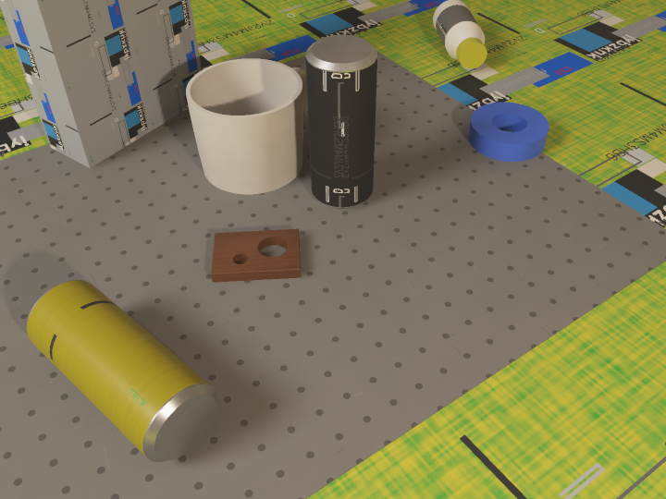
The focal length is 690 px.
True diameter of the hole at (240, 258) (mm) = 12 mm
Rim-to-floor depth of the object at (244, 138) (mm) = 73 mm
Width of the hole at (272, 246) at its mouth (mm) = 23 mm
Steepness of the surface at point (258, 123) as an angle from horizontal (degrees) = 89°
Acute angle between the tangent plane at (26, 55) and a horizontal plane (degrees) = 90°
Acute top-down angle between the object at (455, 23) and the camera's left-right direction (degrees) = 83°
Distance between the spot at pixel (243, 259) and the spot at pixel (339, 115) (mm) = 132 mm
